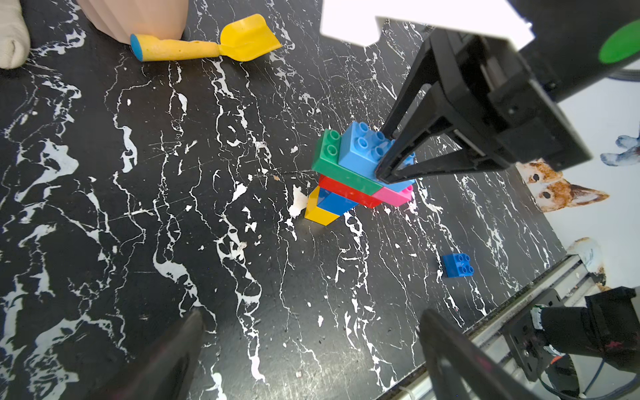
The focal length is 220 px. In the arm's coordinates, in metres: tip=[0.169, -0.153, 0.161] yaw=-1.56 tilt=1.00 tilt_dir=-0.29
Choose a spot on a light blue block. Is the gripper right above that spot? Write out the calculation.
Light blue block: at (365, 145)
Spot straight below the gripper: (248, 317)
Error right in the image: about 0.050 m
Error up in the image: about 0.112 m
Image right, in the arm's axes = (cos(yaw), sin(yaw)) = (cos(-1.56), sin(-1.56)) = (0.011, -1.000)
Image up, in the arm's axes = (-sin(yaw), cos(yaw)) = (1.000, 0.011)
Move = error right * image right + error up * image up = 0.050 * (0.011, -1.000) + 0.112 * (1.000, 0.011) = (0.113, -0.049) m
Goal = tip + move = (0.169, -0.153) + (0.113, -0.049) = (0.282, -0.202) m
Length of the move = sqrt(0.113^2 + (-0.049)^2) = 0.123 m
Lined up (within 0.02 m)? 0.123 >= 0.02, so no
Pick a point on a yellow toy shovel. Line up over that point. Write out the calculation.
Yellow toy shovel: at (247, 39)
Spot straight below the gripper: (248, 317)
Error right in the image: about -0.048 m
Error up in the image: about 0.361 m
Image right, in the arm's axes = (cos(yaw), sin(yaw)) = (cos(-1.56), sin(-1.56)) = (0.011, -1.000)
Image up, in the arm's axes = (-sin(yaw), cos(yaw)) = (1.000, 0.011)
Move = error right * image right + error up * image up = -0.048 * (0.011, -1.000) + 0.361 * (1.000, 0.011) = (0.360, 0.052) m
Goal = tip + move = (0.169, -0.153) + (0.360, 0.052) = (0.529, -0.101) m
Length of the move = sqrt(0.360^2 + 0.052^2) = 0.364 m
Lined up before moving (within 0.02 m)? 0.364 >= 0.02, so no
